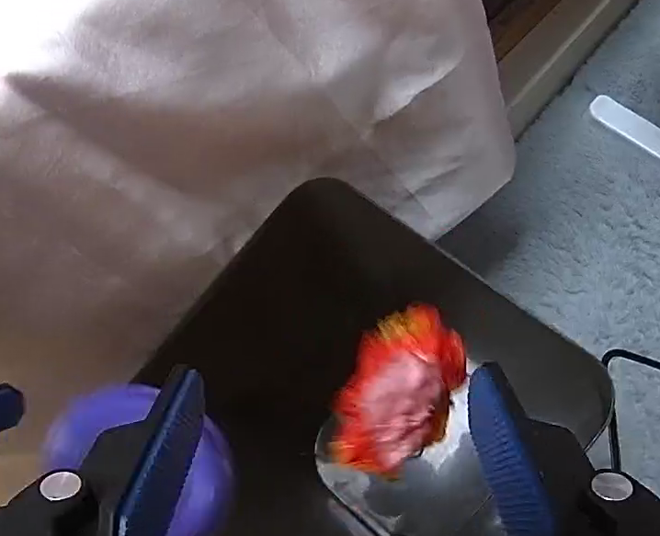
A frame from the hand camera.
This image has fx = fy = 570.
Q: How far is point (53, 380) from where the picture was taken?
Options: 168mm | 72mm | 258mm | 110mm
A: 258mm
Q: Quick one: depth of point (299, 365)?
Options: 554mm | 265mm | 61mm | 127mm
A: 265mm
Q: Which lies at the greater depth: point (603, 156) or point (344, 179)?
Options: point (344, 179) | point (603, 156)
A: point (603, 156)
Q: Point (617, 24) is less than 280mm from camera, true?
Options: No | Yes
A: No
